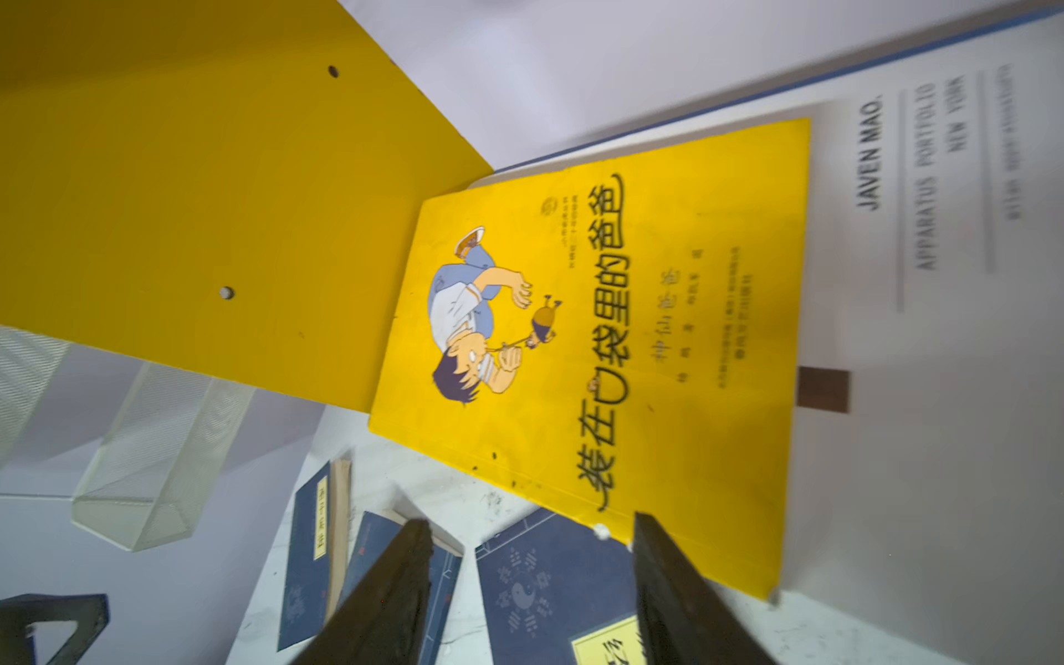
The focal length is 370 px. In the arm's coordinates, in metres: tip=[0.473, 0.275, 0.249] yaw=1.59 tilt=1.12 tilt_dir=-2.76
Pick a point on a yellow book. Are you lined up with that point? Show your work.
Yellow book: pixel (593, 354)
Where the gripper would land if lowered vertically: (604, 540)
Error right in the image ≈ 0.005 m (measured in the arm's xy plane; from this camera angle, the point appears left of the landing spot)
Error up in the image ≈ 0.061 m
Image right, in the arm's axes = (cos(yaw), sin(yaw)) = (cos(1.59), sin(1.59)) = (-0.019, 1.000)
Image up, in the arm's axes = (-sin(yaw), cos(yaw)) = (-1.000, -0.019)
Move = error right · image right + error up · image up = 0.005 · (-0.019, 1.000) + 0.061 · (-1.000, -0.019) = (-0.061, 0.004) m
New position = tip + move = (0.473, 0.275) + (-0.061, 0.004) = (0.412, 0.279) m
Length of the move = √((-0.061)² + 0.004²) = 0.061 m
Lined up (within 0.02 m)? 0.061 ≥ 0.02, so no
